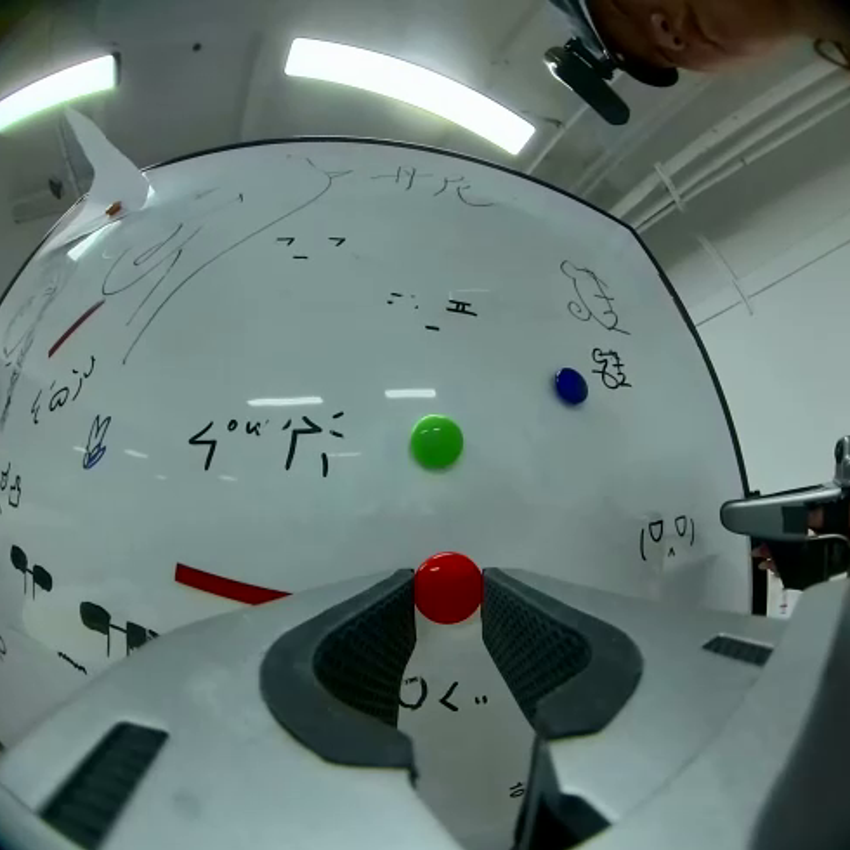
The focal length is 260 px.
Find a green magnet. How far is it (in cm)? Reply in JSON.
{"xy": [436, 436], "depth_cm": 14.3}
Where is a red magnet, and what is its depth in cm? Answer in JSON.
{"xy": [448, 587], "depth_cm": 10.9}
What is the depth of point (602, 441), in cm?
18.5
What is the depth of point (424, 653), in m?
0.115
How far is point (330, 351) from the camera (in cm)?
15.1
